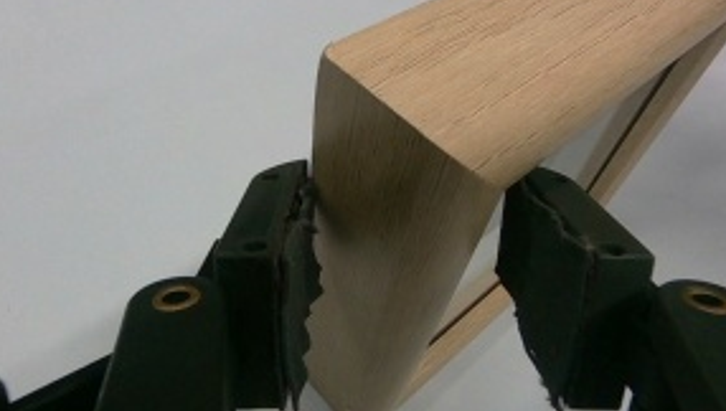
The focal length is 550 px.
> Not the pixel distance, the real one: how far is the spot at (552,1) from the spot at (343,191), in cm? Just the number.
4.6
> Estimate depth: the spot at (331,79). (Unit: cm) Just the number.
7.6
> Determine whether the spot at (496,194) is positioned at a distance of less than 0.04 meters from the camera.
No.
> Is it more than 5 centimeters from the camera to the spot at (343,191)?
Yes.
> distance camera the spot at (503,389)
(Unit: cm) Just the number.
17.6
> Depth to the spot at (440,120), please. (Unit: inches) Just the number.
2.7
